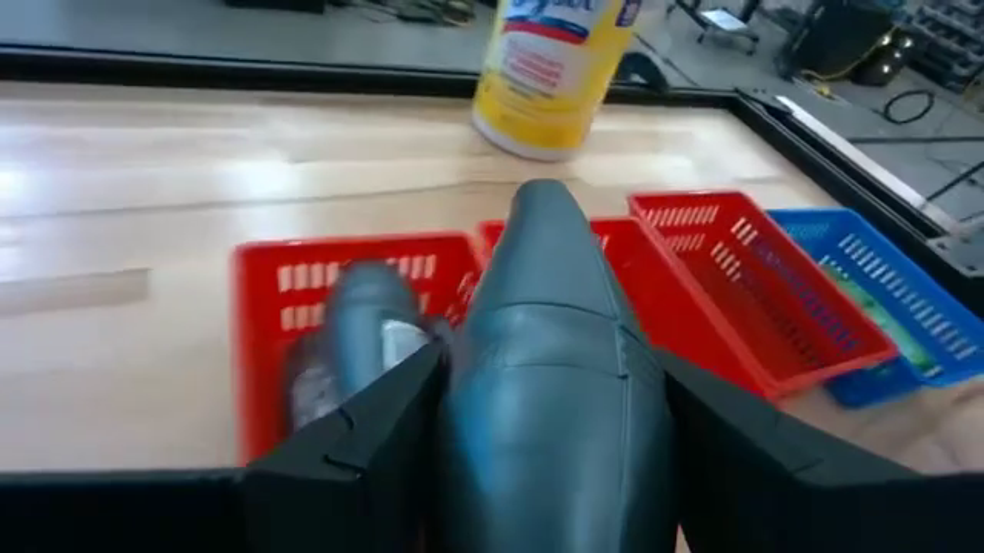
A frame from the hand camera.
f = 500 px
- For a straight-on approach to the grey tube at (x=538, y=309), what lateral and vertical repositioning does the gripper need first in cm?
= 0.3 to the left; 2.1 up
